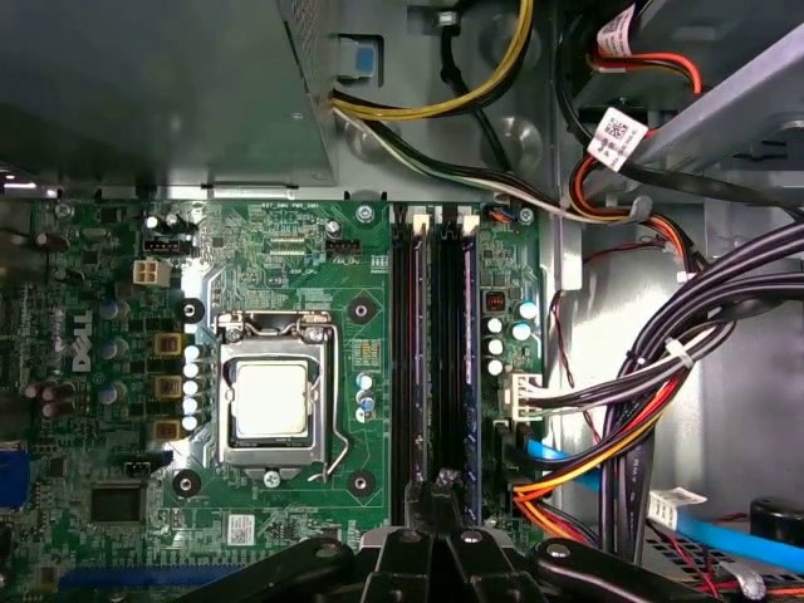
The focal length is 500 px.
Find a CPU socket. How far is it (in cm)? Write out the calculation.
Location: (274, 369)
Opposite edges: (277, 313), (277, 469)
Size in the image = 469 - 313 = 156 px
Real size ~ 6.7 cm
Distance from the camera = focal length * real size / size in the image = 500 * 6.7 / 156 = 21.5 cm
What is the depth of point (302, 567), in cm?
9.5
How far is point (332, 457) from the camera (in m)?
0.216
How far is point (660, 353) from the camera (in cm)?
17.8
